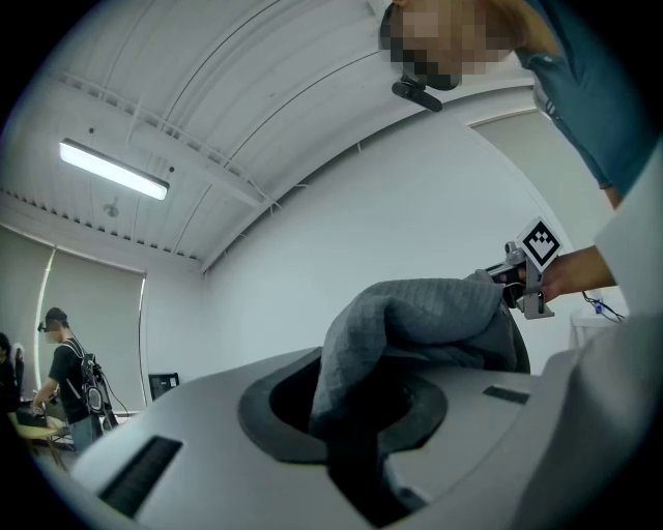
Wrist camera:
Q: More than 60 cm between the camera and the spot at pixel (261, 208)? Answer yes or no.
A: Yes.
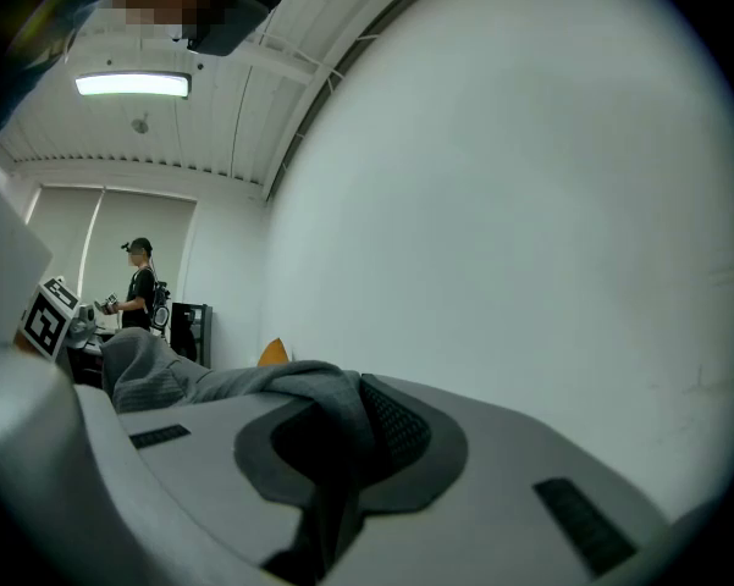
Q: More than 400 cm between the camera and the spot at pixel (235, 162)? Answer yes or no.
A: No.
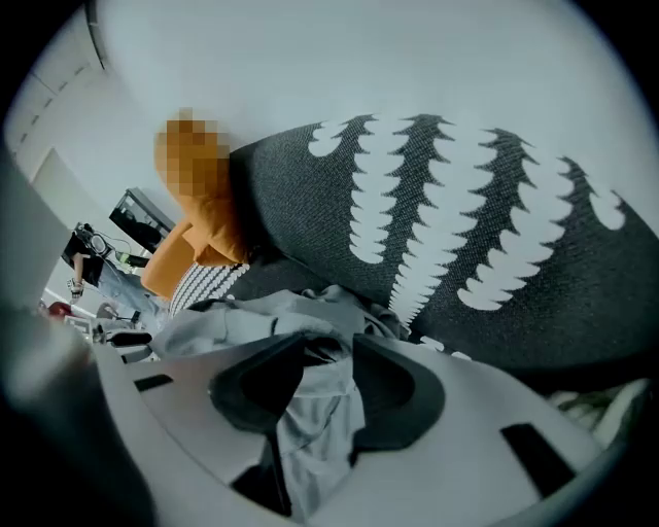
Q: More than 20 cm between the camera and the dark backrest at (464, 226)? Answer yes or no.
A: No.
